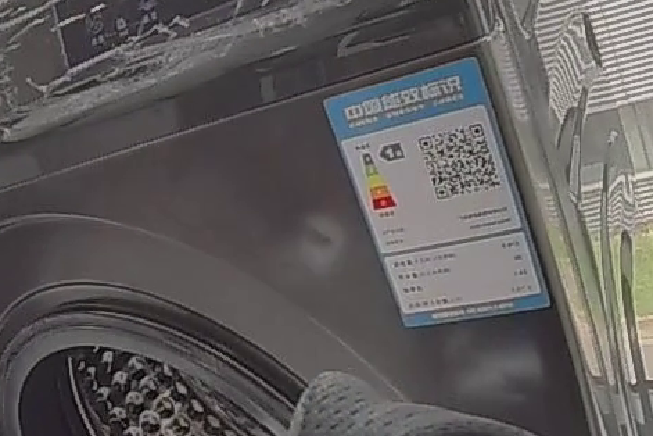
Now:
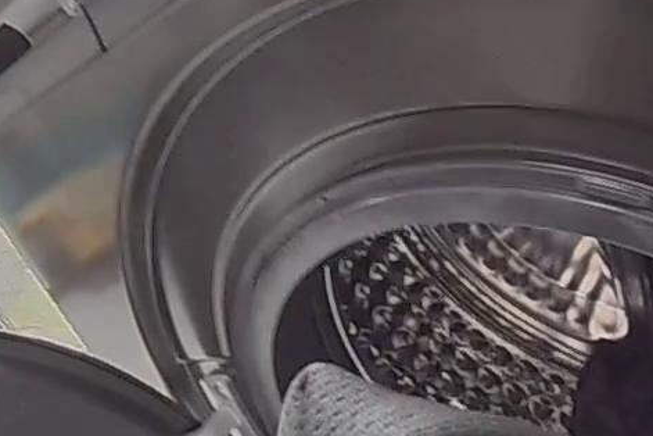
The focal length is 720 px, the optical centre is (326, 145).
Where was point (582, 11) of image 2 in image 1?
[156, 254]
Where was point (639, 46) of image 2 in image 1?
[182, 275]
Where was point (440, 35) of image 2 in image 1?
[96, 250]
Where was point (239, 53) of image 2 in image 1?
out of view
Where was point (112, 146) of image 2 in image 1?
out of view
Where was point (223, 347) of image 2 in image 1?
out of view
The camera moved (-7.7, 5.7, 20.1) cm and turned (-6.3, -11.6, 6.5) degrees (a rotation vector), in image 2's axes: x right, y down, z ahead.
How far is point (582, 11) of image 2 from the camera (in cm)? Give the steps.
Same point in image 1: (156, 254)
Lens distortion: too large to triangulate
Depth by eye ≈ 18.5 cm
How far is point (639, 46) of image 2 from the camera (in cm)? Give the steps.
Same point in image 1: (182, 275)
Lens distortion: too large to triangulate
Depth by eye ≈ 18.3 cm
